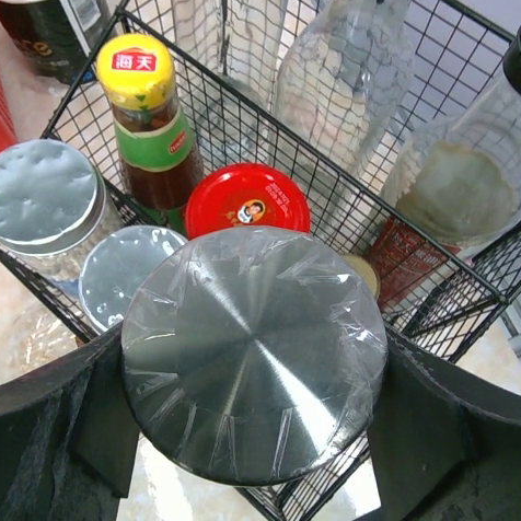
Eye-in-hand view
Which direction would be a mistaken instruction for sliding from the yellow bottle cap at pixel 134,64 over to the red-lidded jar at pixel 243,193 in this image, left or right? -> Left
If the red-lidded jar should be pushed toward the yellow bottle cap at pixel 134,64, do the fingers go on its right or left side in the camera image? -> Right
Trimming the image upward from its lower edge, which of the yellow bottle cap at pixel 134,64 or the red-lidded jar is the last to be trimmed off? -> The yellow bottle cap
